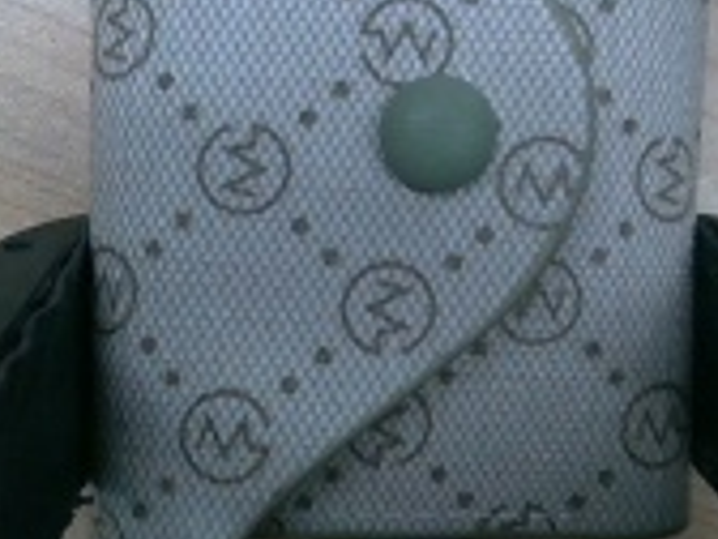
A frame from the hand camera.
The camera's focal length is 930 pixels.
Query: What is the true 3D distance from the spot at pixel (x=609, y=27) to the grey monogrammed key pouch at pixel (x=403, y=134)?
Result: Approx. 2.0 cm
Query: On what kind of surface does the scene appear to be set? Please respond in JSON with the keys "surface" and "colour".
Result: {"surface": "wood-like surface", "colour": "light brown"}
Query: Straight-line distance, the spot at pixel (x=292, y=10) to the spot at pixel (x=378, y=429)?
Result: Approx. 3.6 cm
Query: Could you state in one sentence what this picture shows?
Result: The picture shows a close-up of a grey, monogram-patterned pouch-like item with a green round fastener, positioned between two dark gripper fingers.
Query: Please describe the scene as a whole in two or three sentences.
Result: A pale grey item with a curved flap fills most of the view, and it is decorated with a repeating pattern of circled zigzag letters and small dark dots. A round green button or snap is set on the flap. Dark gripper fingers are visible at the left and right edges, with a light wood-like surface behind them.
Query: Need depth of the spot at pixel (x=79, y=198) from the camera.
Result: Approx. 10.7 cm
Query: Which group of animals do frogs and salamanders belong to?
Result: Frogs and salamanders are amphibians.
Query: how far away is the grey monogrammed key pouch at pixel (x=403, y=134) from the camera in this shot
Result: Approx. 7.6 cm
